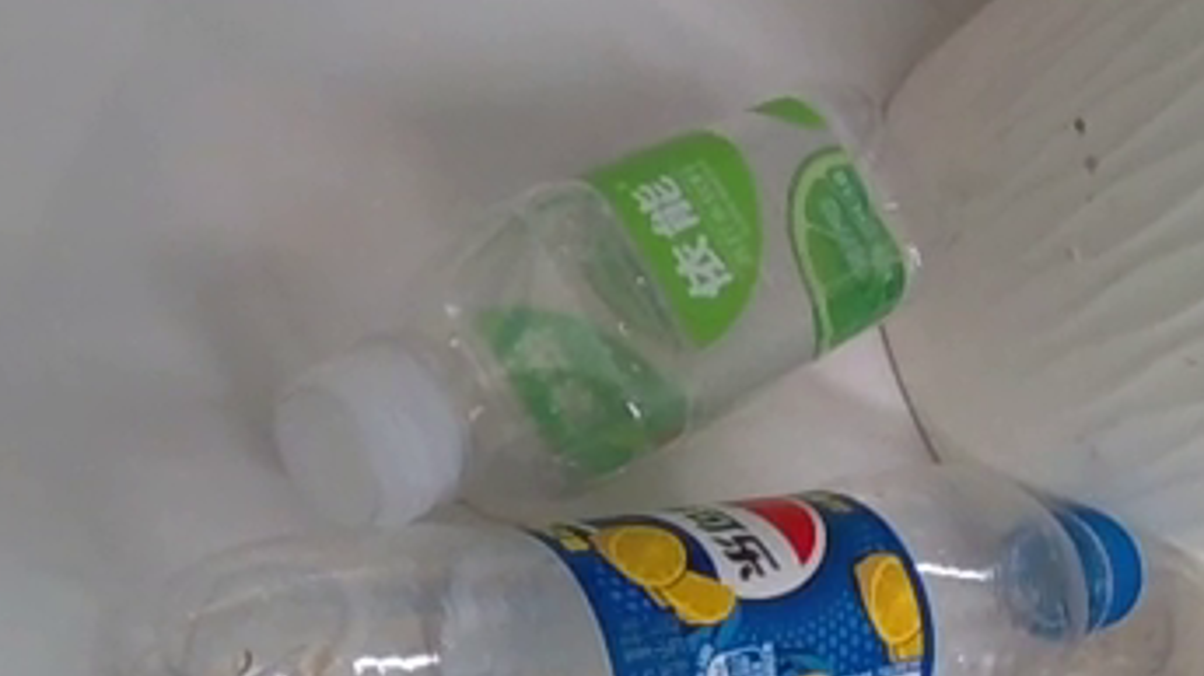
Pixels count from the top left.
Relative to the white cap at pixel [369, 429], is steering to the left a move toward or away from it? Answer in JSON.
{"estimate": "toward"}
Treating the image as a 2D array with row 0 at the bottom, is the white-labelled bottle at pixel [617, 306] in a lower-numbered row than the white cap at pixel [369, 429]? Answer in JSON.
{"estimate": "no"}
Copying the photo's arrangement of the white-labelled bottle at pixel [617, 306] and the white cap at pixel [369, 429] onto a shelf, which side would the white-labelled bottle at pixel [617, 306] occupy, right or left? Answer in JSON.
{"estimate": "right"}
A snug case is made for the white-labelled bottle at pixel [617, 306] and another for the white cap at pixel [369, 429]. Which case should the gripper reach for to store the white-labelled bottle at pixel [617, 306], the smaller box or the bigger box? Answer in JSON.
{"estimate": "the bigger box"}
